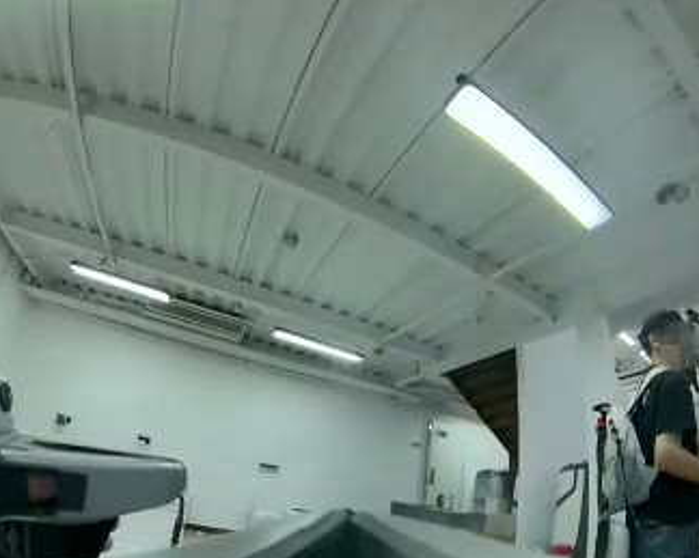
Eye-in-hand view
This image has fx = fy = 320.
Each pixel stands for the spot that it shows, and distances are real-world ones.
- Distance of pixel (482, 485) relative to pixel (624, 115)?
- 422.0 centimeters
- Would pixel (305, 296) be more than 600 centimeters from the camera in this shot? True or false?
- false
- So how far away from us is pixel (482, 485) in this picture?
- 351.9 centimeters
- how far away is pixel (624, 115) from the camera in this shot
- 143.6 centimeters
